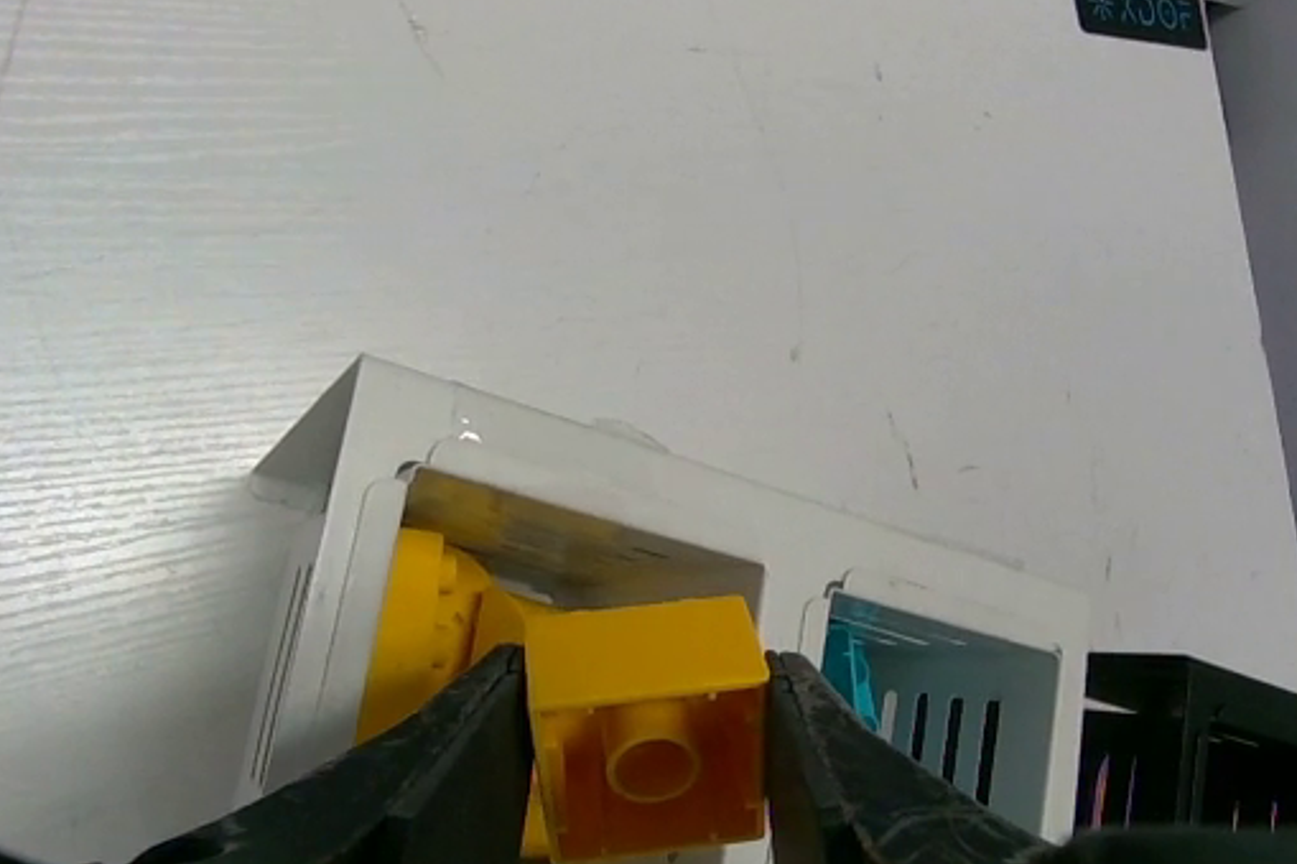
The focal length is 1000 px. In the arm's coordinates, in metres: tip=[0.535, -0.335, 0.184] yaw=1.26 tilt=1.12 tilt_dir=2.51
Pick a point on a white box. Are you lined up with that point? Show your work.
White box: pixel (582, 513)
Spot straight below the gripper: (648, 672)
Error right in the image ≈ 0.005 m, ignoring height (the point only appears left of the landing spot because of the viewpoint)
Error up in the image ≈ 0.029 m
Image right, in the arm's axes = (cos(yaw), sin(yaw)) = (cos(1.26), sin(1.26)) = (0.306, 0.952)
Image up, in the arm's axes = (-sin(yaw), cos(yaw)) = (-0.952, 0.306)
Move = error right × image right + error up × image up = 0.005 × (0.306, 0.952) + 0.029 × (-0.952, 0.306) = (-0.026, 0.014) m
New position = tip + move = (0.535, -0.335) + (-0.026, 0.014) = (0.509, -0.321) m
Distance to move = √((-0.026)² + 0.014²) = 0.030 m
Lined up (within 0.02 m)? 0.030 ≥ 0.02, so no
